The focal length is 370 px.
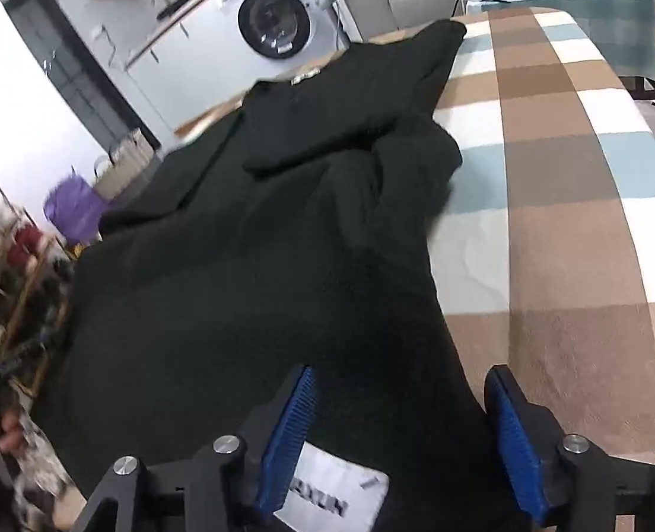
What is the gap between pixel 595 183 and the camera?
0.569 ft

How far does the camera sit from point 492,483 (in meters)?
0.112

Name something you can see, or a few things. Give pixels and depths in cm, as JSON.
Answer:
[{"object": "white label", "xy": [333, 507], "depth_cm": 13.8}]

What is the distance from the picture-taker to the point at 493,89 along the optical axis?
0.286 m

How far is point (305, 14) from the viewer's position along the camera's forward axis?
188.8 cm

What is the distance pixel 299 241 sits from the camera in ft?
0.850

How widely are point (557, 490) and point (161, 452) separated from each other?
242 millimetres

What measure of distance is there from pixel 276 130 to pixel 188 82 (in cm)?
316.4

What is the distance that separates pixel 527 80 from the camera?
27.3 cm

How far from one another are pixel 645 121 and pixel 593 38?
1.001 metres

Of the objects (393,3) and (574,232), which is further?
(393,3)

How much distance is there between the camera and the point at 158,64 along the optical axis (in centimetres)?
282.7

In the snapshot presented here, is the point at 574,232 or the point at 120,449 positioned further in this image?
the point at 120,449

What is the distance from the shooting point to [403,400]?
5.99 inches

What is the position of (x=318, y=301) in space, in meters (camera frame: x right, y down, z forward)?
(-0.006, 0.021, 0.215)

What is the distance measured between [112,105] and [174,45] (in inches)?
40.94

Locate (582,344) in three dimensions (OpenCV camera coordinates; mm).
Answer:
(113, 35, 130)

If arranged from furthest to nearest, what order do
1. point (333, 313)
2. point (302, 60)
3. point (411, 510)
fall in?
point (302, 60)
point (333, 313)
point (411, 510)
